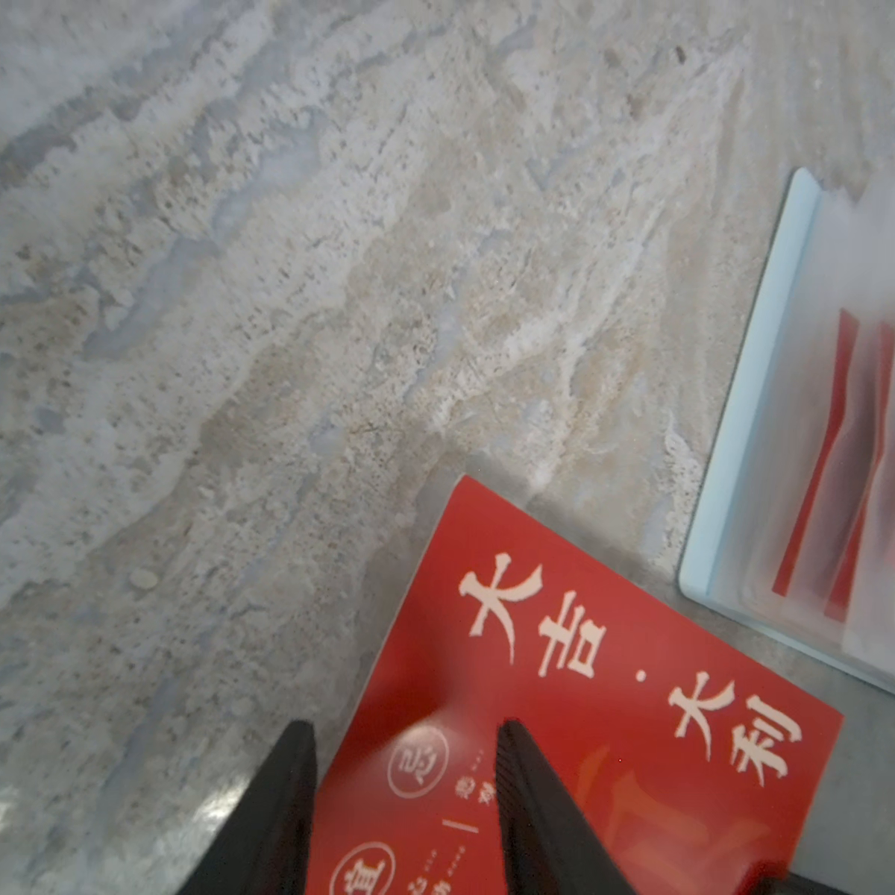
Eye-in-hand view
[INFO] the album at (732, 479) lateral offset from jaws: Right: 106 millimeters.
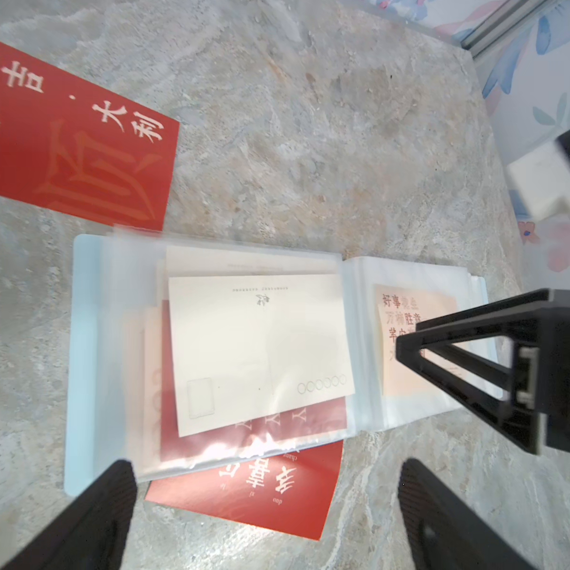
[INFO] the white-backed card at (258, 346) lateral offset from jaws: Left: 7 millimeters.
